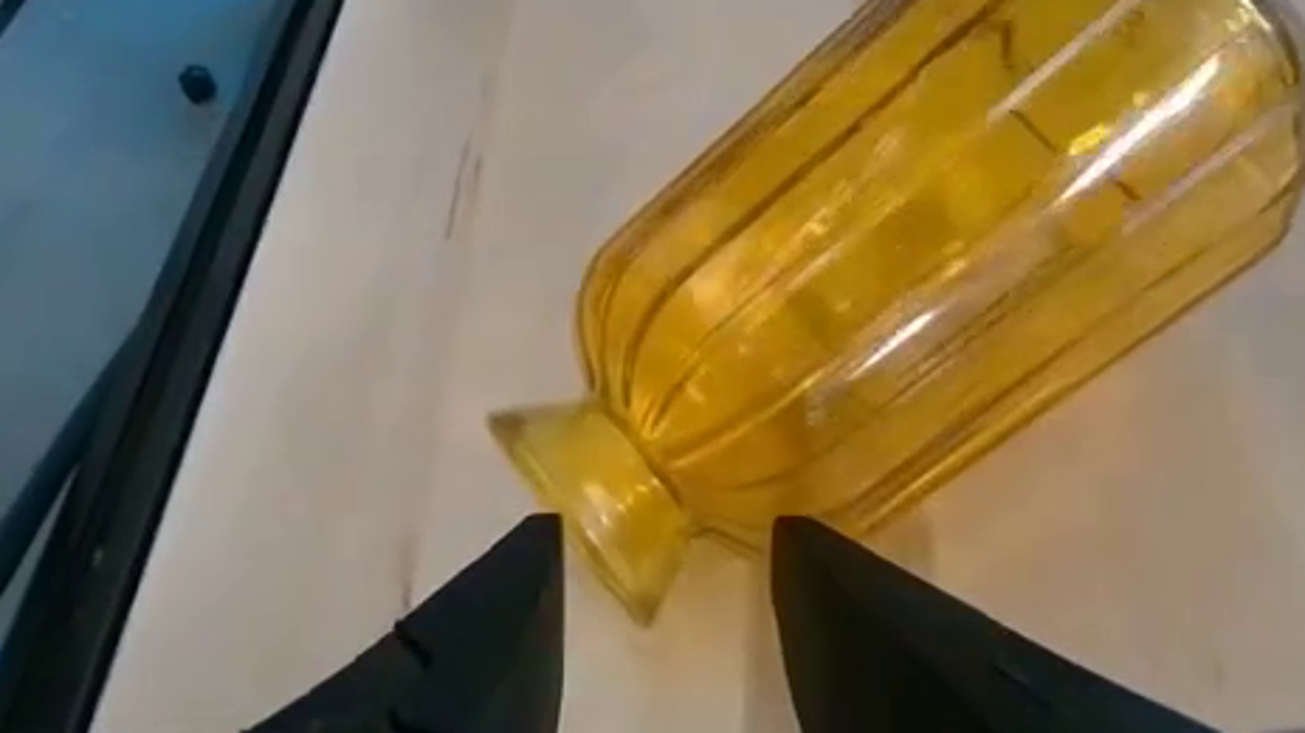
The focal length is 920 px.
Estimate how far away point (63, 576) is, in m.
0.165
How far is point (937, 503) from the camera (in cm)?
14.6
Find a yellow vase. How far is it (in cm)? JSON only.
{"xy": [1016, 167], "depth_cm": 10.6}
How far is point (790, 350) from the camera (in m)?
0.109
